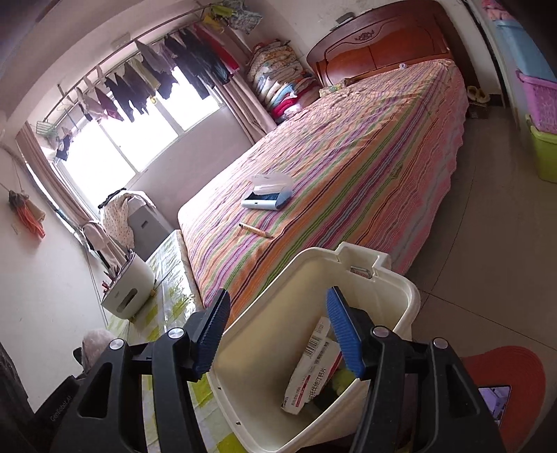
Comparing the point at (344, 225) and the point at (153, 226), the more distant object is the point at (153, 226).
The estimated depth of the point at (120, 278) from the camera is 19.1 in.
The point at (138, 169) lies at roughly 87.0 in from the camera.
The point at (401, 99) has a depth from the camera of 21.8 in.
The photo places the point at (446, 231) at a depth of 23.6 in.
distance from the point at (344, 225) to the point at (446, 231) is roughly 20.6 in
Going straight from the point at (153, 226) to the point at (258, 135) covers 70.5 in.
